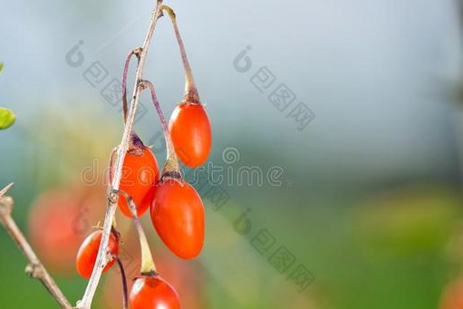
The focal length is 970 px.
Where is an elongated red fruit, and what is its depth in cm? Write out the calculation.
Location: (178, 217)
Edges: (168, 178), (190, 258)
Span in pixels = √((190 − 168)² + (258 − 178)²) = 83 px
Real span ≈ 1.5 cm
Depth = focal length × real span ÷ span in pixels = 970 × 1.5 ÷ 83 = 17.5 cm
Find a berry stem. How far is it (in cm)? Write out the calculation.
Location: (186, 64)
Edges: (168, 6), (195, 102)
Span in pixels = √((195 − 168)² + (102 − 6)²) = 100 px
Real span ≈ 2.0 cm
Depth = focal length × real span ÷ span in pixels = 970 × 2.0 ÷ 100 = 19.4 cm
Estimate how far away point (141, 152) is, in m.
0.18
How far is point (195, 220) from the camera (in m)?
0.18
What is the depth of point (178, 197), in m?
0.18
